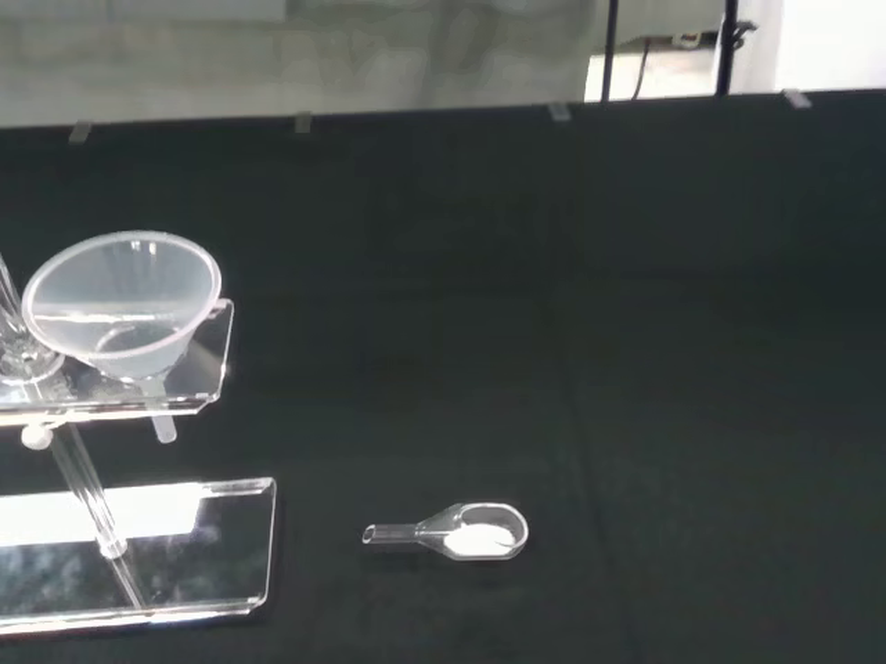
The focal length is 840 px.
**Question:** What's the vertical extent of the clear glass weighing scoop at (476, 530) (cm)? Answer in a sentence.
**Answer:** I'd say 2.6 centimeters.

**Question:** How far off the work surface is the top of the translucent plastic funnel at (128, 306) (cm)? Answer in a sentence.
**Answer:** Its top is 21.6 centimeters up.

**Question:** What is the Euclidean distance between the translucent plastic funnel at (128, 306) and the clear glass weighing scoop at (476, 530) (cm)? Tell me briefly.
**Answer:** 25.8 centimeters

